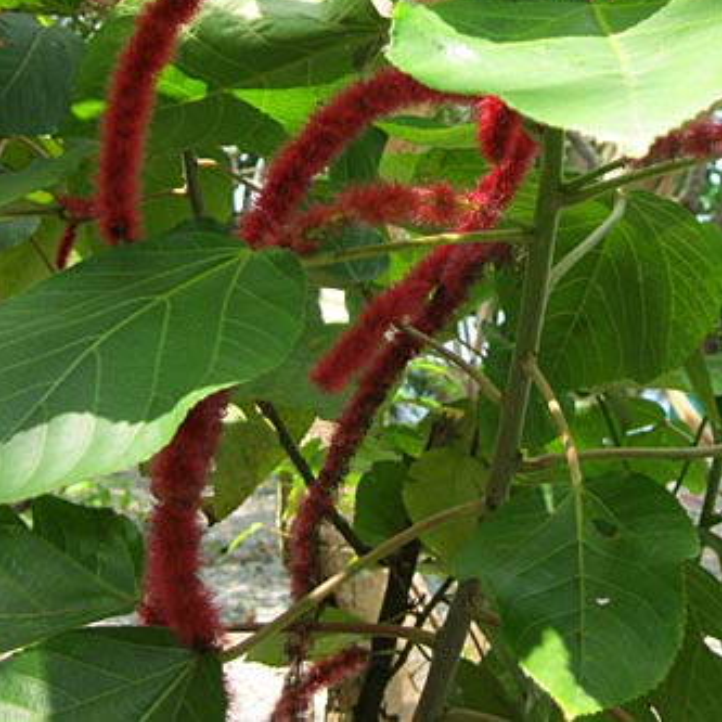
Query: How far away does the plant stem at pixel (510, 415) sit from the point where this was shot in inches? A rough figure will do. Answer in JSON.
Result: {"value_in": 38}
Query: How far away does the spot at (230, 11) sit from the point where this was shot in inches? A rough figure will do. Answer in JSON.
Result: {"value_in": 39}
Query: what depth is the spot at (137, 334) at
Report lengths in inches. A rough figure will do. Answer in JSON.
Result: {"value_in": 32}
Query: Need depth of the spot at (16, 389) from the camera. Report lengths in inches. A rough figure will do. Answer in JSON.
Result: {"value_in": 31}
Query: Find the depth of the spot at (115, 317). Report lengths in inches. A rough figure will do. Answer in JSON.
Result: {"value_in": 33}
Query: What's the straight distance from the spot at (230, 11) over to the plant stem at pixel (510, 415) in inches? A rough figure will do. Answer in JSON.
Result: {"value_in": 9}
